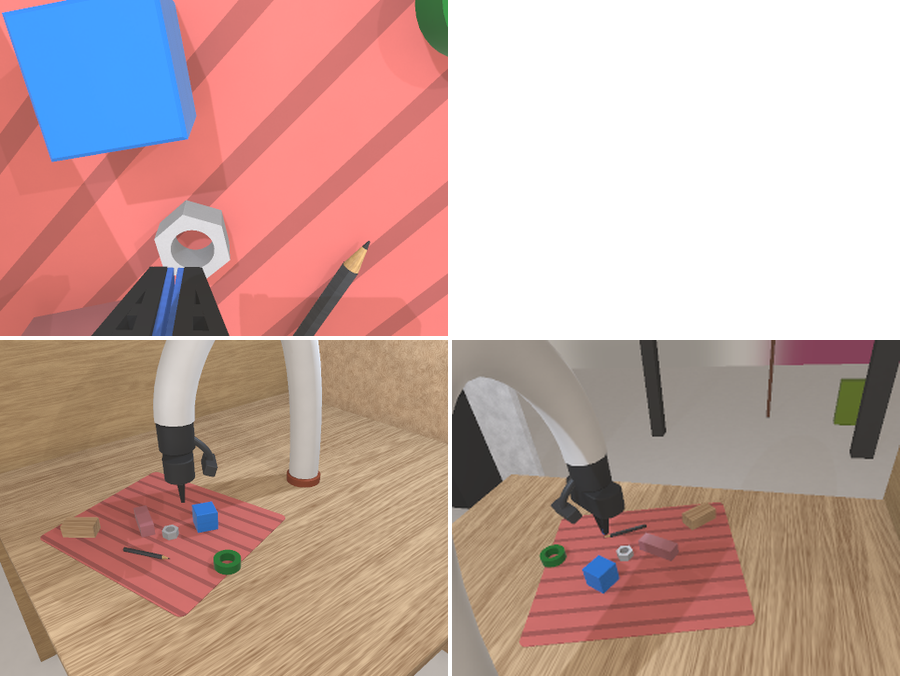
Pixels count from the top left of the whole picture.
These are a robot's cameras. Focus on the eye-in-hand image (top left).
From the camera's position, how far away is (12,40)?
4.18 inches

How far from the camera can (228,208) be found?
177 mm

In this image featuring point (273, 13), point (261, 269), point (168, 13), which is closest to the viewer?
point (168, 13)

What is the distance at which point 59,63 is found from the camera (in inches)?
4.27

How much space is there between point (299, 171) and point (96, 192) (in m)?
0.100

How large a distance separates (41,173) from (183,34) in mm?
95

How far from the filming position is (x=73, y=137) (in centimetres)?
11.6

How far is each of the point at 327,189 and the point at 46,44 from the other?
13.4cm

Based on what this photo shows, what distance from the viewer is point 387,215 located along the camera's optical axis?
0.179 meters

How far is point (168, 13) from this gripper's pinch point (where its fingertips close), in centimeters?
8.7

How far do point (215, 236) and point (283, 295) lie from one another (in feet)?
0.202

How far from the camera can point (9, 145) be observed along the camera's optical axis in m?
0.165

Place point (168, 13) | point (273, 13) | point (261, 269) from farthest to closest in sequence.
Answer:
point (261, 269) > point (273, 13) > point (168, 13)

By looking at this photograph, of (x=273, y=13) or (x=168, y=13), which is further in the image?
(x=273, y=13)

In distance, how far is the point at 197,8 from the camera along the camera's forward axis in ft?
0.485

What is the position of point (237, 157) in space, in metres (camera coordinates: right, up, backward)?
(0.007, 0.005, -0.168)

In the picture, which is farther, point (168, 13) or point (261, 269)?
point (261, 269)

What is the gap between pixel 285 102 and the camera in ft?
0.527

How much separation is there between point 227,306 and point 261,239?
0.150 ft

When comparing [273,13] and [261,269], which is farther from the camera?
[261,269]

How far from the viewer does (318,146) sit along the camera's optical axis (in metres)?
0.167

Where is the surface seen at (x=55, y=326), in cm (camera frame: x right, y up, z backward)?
(-8.9, -8.4, -18.4)

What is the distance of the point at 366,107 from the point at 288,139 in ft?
0.124

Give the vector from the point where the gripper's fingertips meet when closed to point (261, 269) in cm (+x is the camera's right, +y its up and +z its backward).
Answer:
(3.2, -2.6, -10.1)

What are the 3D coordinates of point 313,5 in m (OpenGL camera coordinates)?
(0.037, 0.068, -0.148)

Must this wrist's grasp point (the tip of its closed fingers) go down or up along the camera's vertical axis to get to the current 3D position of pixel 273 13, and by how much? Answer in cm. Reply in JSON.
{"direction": "up", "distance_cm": 9.3}
